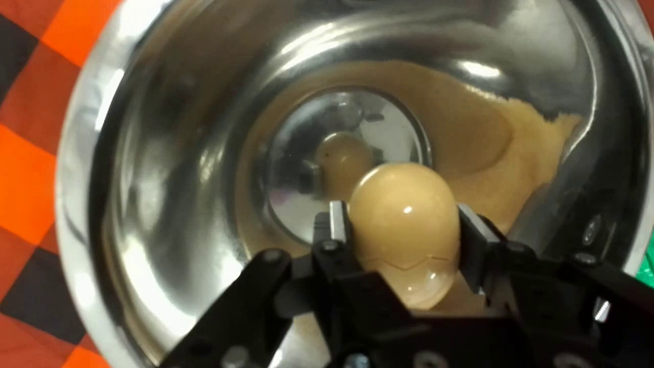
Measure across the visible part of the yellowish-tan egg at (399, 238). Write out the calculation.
Real size ~ 4.1 cm
Edges: (357, 249), (459, 224)
Apparent size = sqrt((459 - 357)**2 + (249 - 224)**2) = 105 px
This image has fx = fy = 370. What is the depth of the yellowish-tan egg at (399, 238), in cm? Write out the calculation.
Depth = focal length * real size / apparent size = 370 * 4.1 / 105 = 14.4 cm
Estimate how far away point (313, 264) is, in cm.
12.4
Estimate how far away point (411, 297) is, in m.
0.140
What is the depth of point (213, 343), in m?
0.084
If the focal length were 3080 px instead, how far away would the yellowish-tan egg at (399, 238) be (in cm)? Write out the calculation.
Depth = focal length * real size / apparent size = 3080 * 4.1 / 105 = 120.3 cm
